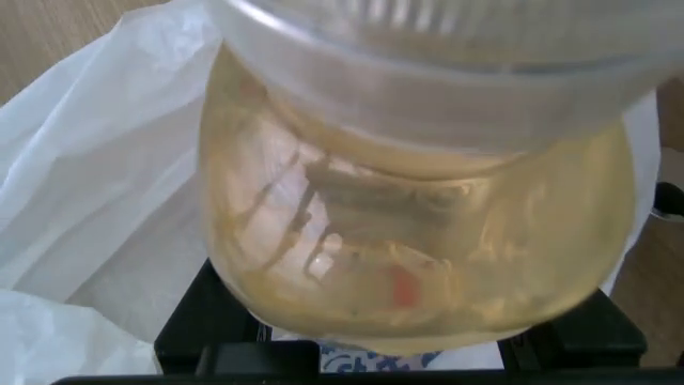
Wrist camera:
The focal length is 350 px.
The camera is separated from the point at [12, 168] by 15 cm.
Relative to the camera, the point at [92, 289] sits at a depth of 21 cm.
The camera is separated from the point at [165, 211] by 23 cm.
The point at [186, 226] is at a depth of 24 cm.
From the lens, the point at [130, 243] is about 22 cm away.
